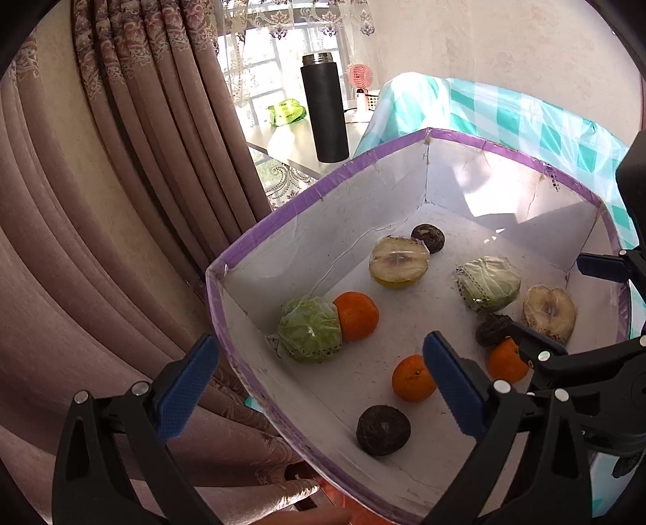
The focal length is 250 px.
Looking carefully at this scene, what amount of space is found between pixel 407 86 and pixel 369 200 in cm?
18.6

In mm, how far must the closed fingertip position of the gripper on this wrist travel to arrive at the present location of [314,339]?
62

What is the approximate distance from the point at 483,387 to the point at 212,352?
109 millimetres

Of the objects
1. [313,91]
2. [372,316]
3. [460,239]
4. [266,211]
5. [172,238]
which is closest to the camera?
[372,316]

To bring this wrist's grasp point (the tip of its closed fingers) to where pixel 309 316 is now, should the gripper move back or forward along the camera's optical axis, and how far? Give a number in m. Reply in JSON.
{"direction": "forward", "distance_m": 0.064}

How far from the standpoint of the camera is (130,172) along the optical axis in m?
0.46

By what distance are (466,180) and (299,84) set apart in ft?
3.67

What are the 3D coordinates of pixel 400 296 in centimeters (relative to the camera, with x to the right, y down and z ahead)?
(8.1, 3.2, 24.8)

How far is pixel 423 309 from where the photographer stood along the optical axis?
23.2 cm

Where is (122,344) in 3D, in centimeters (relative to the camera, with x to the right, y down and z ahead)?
(-22.5, 8.9, 20.3)

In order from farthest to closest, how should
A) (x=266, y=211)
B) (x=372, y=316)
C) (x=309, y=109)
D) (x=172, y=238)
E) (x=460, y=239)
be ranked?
(x=266, y=211) > (x=172, y=238) > (x=309, y=109) > (x=460, y=239) > (x=372, y=316)

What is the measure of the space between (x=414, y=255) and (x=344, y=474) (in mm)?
214

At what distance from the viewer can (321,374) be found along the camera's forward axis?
0.21 metres

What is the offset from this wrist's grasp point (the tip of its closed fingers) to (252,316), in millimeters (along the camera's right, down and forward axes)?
(-59, 8, 73)

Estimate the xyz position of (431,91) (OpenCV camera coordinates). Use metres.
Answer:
(0.168, -0.268, 0.288)

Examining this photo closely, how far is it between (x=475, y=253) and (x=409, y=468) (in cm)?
24.5

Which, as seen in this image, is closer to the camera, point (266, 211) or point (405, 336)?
point (405, 336)

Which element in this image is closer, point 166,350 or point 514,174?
point 514,174

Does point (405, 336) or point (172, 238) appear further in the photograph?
point (172, 238)

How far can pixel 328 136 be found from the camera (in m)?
0.41

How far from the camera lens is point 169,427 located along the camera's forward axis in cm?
5.7

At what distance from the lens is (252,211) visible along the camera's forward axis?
0.78 m

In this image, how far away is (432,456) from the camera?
0.14 meters

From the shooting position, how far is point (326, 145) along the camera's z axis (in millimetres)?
431

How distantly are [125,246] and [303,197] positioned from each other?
419 mm

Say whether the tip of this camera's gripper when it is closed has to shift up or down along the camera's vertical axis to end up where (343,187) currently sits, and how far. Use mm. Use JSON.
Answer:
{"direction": "up", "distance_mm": 108}

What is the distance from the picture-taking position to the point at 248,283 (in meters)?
0.19
